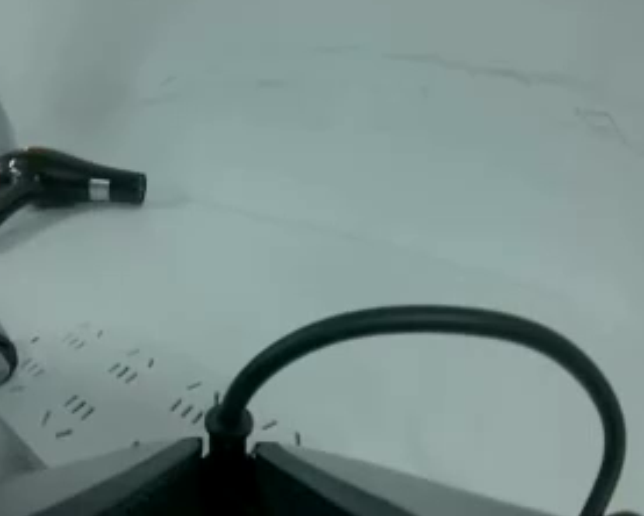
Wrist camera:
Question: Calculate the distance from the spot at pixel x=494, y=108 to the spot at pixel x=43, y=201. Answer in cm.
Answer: about 57.1 cm

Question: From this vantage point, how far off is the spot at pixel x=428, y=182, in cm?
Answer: about 38.2 cm

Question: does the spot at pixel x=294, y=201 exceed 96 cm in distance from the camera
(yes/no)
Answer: no

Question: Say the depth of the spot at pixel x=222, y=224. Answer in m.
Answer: about 0.418 m

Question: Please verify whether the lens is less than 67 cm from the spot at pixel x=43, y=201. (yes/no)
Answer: yes

